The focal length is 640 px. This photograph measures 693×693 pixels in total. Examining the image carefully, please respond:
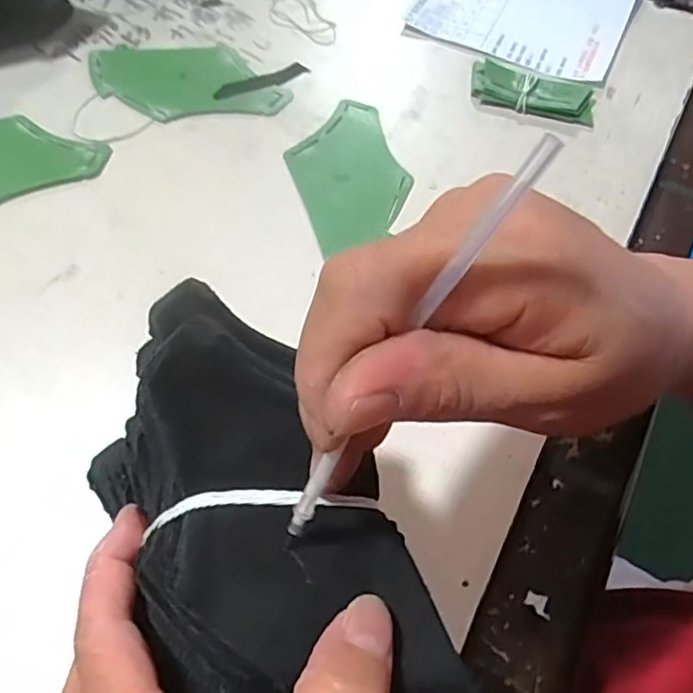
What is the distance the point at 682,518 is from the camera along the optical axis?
1.797 ft

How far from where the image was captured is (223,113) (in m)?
0.40

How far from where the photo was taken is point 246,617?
0.17m

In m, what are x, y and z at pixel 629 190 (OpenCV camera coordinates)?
(0.168, -0.092, 0.370)

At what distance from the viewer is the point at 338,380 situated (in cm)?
13.7

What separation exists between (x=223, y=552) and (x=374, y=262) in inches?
3.72

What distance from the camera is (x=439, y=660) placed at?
0.17m

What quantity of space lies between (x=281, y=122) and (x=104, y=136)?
10.9cm

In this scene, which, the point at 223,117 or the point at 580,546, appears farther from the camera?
the point at 223,117

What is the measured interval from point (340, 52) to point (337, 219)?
0.502ft

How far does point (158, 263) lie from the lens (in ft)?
1.14

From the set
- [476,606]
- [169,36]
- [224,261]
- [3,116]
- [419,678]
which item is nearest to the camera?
[419,678]

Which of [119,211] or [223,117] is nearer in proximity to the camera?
[119,211]

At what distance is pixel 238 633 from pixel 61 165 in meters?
0.31

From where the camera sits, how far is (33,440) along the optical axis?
0.978 ft

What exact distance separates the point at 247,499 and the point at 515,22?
40.7 cm

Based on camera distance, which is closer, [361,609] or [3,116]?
[361,609]

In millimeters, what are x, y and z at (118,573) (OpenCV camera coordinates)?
(-69, 69, 199)

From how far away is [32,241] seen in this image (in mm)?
350

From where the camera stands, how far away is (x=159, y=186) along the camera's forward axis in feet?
1.22

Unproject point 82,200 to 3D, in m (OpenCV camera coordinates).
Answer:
(-0.150, -0.083, 0.364)

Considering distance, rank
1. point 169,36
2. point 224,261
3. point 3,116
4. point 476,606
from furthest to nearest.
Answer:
point 169,36 → point 3,116 → point 224,261 → point 476,606

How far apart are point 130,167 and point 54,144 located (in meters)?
0.05
